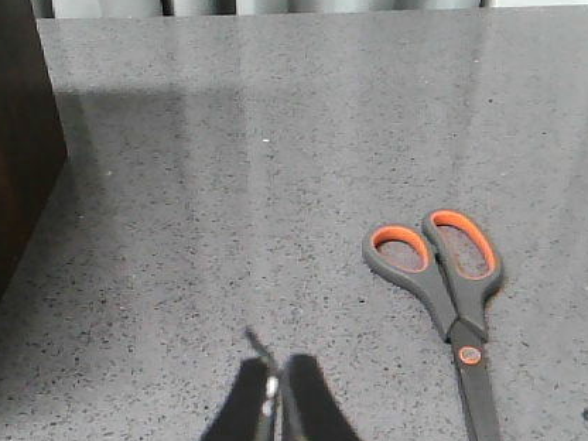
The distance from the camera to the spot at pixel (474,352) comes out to 35.4 cm.
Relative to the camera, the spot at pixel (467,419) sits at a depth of 33.1 cm.
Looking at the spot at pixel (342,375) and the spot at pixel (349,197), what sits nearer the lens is the spot at pixel (342,375).
